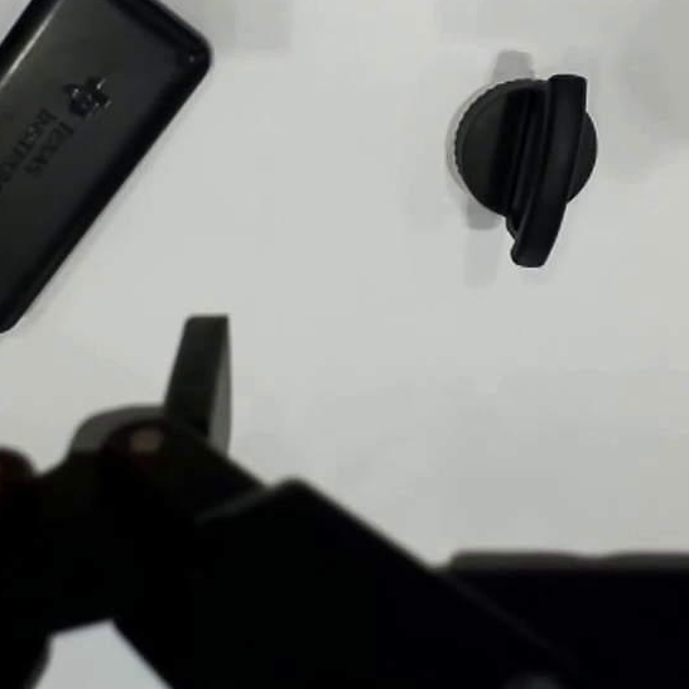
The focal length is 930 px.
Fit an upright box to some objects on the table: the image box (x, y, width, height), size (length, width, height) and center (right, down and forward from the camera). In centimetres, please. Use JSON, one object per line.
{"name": "black bottle cap", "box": [453, 76, 144, 192], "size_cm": [6.9, 6.4, 7.1], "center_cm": [9.0, -9.1, 44.5]}

